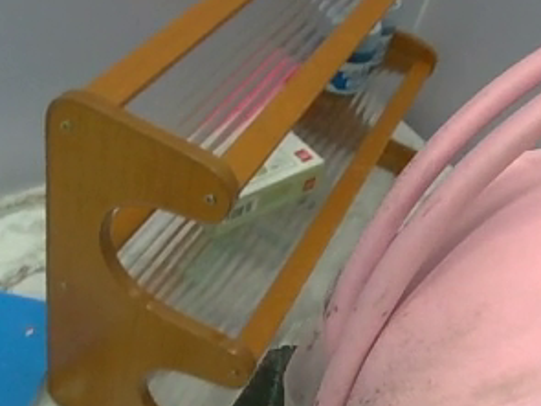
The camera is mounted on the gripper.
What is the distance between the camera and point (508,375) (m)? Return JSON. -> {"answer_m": 0.084}
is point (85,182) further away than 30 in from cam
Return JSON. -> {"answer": false}
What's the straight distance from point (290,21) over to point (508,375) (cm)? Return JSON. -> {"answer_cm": 50.2}
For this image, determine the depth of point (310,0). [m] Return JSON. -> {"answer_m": 0.593}
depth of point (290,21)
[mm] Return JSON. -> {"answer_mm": 560}
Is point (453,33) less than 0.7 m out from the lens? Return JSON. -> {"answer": false}
